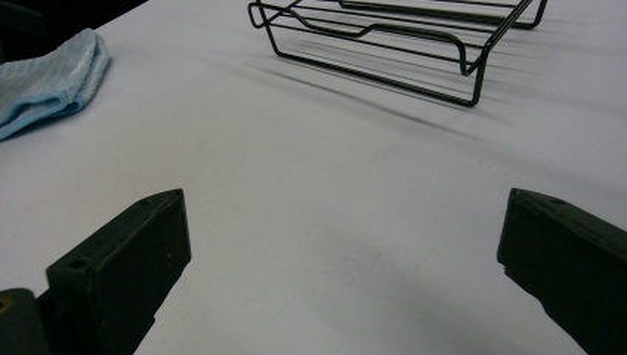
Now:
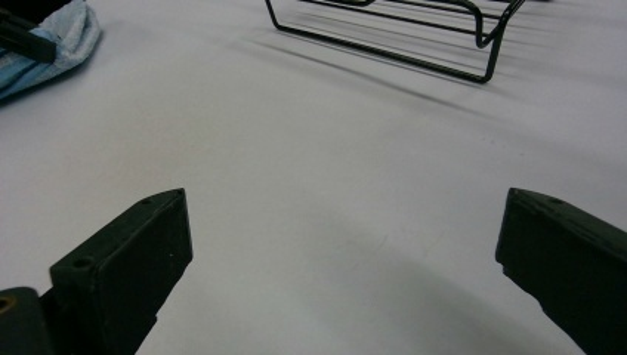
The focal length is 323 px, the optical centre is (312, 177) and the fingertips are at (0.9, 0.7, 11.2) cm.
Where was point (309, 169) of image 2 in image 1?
[308, 189]
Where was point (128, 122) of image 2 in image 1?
[135, 146]
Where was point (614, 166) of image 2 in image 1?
[594, 185]
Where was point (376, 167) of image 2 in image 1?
[371, 187]
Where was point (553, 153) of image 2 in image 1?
[537, 172]
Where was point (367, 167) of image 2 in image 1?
[363, 187]
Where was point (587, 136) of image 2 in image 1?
[569, 157]
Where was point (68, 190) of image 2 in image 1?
[79, 210]
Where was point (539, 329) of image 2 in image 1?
[520, 341]
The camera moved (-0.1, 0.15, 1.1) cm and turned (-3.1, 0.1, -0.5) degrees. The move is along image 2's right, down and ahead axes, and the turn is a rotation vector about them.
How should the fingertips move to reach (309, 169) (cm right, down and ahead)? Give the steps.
Same point in image 1: (308, 189)
Lens distortion: small
Corrected for the turn = (308, 189) rotated by (3.1, -0.1, 0.5) degrees = (307, 171)
Disparity in x = 307 - 309 = -2 px, too small to triangulate
Estimated depth ≈ 18.8 cm
Right of the camera = (x - centre x) * depth / focal length = (309 - 312) * 18.8 / 323 = -0.2 cm
Down from the camera = (y - centre y) * depth / focal length = (169 - 177) * 18.8 / 323 = -0.5 cm
Offset = (right, down, depth) - fingertips = (-0.2, -0.5, 18.8) - (0.9, 0.7, 11.2) = (-1.1, -1.2, 7.6) cm
If I closed now, would that point be between the fingertips? no
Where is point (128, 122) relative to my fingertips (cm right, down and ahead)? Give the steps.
Same point in image 1: (135, 146)
Lens distortion: small
Corrected for the turn = (135, 146) rotated by (3.1, -0.1, 0.5) degrees = (133, 127)
Disparity in x = 133 - 128 = 5 px, too small to triangulate
Estimated depth ≈ 26.2 cm
Right of the camera ≈ -15.1 cm
Down from the camera ≈ -4.4 cm
Offset = (right, down, depth) - fingertips = (-15.1, -4.4, 26.2) - (0.9, 0.7, 11.2) = (-16.0, -5.1, 15.0) cm
If I closed now, would that point be between the fingertips? no
